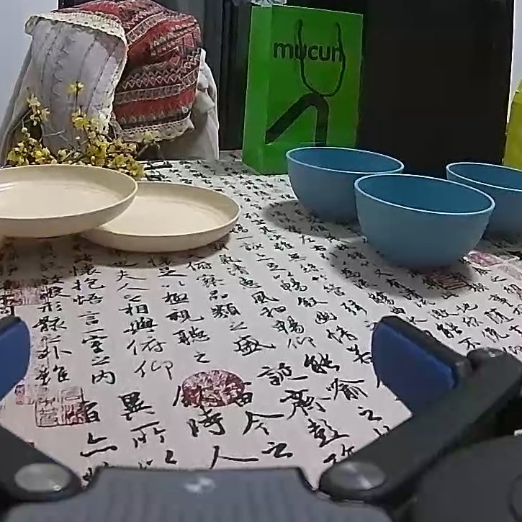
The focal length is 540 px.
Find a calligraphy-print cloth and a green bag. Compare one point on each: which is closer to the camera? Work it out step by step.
Calligraphy-print cloth: at (208, 307), depth ~ 44.2 cm
Green bag: at (302, 84), depth ~ 87.1 cm
Compare the depths: 44.2 < 87.1
Closer: calligraphy-print cloth
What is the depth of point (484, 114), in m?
0.823
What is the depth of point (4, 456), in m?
0.064
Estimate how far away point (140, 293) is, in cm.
46.1
